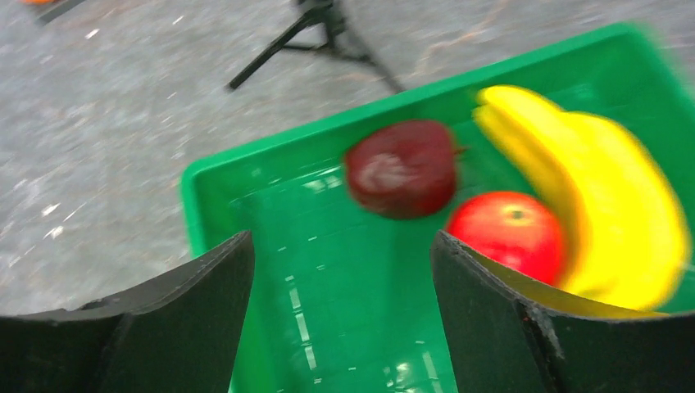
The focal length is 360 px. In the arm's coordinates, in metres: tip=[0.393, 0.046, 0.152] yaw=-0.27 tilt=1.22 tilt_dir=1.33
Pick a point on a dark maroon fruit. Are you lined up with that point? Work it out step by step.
Dark maroon fruit: pixel (402, 168)
Spot straight below the gripper: (357, 276)
Offset right in the picture ≈ 0.034 m
Offset up in the picture ≈ 0.064 m
Picture right, in the arm's axes = (cos(yaw), sin(yaw)) = (cos(-0.27), sin(-0.27)) = (0.964, -0.267)
Picture up, in the arm's axes = (-sin(yaw), cos(yaw)) = (0.267, 0.964)
Move = offset right × picture right + offset up × picture up = 0.034 × (0.964, -0.267) + 0.064 × (0.267, 0.964) = (0.050, 0.053) m
New position = tip + move = (0.393, 0.046) + (0.050, 0.053) = (0.443, 0.099) m
Distance to move = √(0.050² + 0.053²) = 0.073 m
Lined up (within 0.02 m)? 0.073 ≥ 0.02, so no
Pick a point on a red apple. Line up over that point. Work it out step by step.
Red apple: pixel (508, 233)
Spot straight below the gripper: (357, 276)
Offset right in the picture ≈ 0.094 m
Offset up in the picture ≈ 0.016 m
Picture right, in the arm's axes = (cos(yaw), sin(yaw)) = (cos(-0.27), sin(-0.27)) = (0.964, -0.267)
Picture up, in the arm's axes = (-sin(yaw), cos(yaw)) = (0.267, 0.964)
Move = offset right × picture right + offset up × picture up = 0.094 × (0.964, -0.267) + 0.016 × (0.267, 0.964) = (0.095, -0.010) m
New position = tip + move = (0.393, 0.046) + (0.095, -0.010) = (0.488, 0.036) m
Distance to move = √(0.095² + (-0.010)²) = 0.096 m
Lined up to begin with (within 0.02 m)? 0.096 ≥ 0.02, so no
